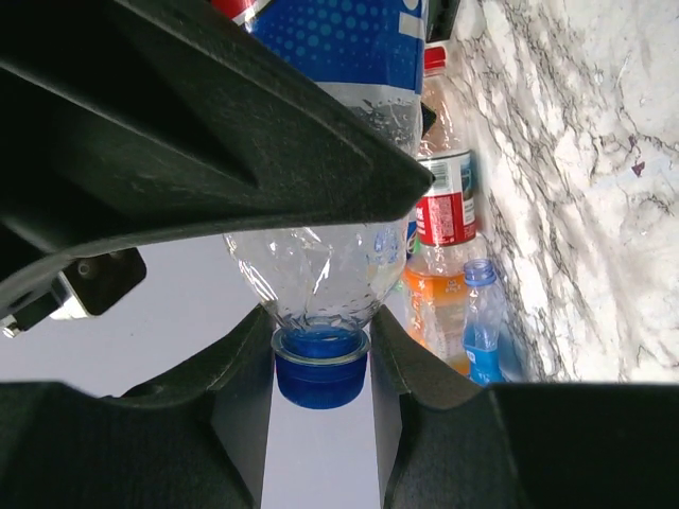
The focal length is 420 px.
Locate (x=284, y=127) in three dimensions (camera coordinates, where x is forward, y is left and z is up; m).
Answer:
(0.079, 0.011, 0.025)

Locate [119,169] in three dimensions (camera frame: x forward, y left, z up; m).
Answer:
(0.089, 0.048, 0.019)

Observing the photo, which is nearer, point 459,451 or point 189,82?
point 459,451

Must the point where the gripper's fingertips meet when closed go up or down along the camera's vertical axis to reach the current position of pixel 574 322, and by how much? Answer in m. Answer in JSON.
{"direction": "down", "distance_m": 0.033}

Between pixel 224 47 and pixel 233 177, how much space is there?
25mm

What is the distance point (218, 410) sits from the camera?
0.247ft

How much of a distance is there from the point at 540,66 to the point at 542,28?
0.081 ft

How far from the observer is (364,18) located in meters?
0.095

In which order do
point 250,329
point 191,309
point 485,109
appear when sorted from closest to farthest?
point 250,329 → point 485,109 → point 191,309

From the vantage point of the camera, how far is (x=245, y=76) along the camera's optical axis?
0.074m

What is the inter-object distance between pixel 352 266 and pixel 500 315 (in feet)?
1.196

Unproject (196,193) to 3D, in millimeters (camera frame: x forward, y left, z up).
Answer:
(89, 31, 14)

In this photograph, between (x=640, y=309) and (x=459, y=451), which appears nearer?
(x=459, y=451)

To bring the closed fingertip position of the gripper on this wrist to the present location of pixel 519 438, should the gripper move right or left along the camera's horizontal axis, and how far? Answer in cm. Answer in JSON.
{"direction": "right", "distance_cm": 2.0}

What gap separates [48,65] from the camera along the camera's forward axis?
71 millimetres

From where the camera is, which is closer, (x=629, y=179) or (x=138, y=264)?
(x=138, y=264)

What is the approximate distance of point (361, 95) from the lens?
0.331ft

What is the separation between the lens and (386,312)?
0.131 metres

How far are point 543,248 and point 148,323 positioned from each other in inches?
24.54

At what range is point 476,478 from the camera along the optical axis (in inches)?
1.56

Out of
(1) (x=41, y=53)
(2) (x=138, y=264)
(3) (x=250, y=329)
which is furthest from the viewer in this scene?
(2) (x=138, y=264)

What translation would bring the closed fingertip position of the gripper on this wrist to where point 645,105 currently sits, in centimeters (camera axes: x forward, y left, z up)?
(8.0, -17.5, 10.5)

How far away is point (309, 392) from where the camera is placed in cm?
12.6

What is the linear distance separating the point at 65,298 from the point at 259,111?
0.464ft

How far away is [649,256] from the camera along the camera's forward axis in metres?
0.251

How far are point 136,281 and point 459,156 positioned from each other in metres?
0.317

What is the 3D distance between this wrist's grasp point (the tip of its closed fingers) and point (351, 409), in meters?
0.628
